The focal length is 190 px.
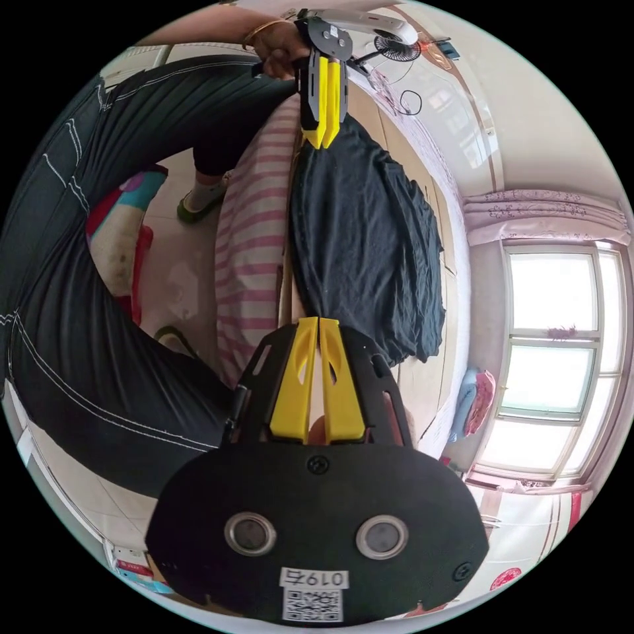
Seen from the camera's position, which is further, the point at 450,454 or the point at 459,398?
the point at 450,454

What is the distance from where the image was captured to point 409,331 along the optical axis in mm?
456

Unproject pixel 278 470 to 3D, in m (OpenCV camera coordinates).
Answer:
(-0.011, 0.043, 0.044)

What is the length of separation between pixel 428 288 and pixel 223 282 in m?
0.65

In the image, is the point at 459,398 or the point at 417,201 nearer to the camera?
the point at 417,201

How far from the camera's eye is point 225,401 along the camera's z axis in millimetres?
265

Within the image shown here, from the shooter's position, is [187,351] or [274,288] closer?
[274,288]

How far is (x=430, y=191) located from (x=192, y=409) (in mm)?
1262

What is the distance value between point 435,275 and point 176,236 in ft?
3.98

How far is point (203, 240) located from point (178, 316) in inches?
15.96

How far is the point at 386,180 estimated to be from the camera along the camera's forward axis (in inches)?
15.21

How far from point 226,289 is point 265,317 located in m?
0.19

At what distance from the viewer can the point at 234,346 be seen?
1.178 feet

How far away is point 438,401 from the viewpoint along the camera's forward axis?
0.88 meters

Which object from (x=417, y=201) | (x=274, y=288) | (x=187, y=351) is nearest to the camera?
(x=274, y=288)

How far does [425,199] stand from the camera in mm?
676

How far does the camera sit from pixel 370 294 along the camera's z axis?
0.36 meters

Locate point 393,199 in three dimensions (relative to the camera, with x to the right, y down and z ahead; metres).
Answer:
(0.211, -0.330, 0.409)

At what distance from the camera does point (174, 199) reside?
2.184ft

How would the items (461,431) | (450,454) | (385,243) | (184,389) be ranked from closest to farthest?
1. (184,389)
2. (385,243)
3. (461,431)
4. (450,454)

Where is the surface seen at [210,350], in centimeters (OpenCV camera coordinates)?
(-54.0, 13.9, 86.9)

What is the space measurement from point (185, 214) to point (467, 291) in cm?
258.4

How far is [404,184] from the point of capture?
460 mm
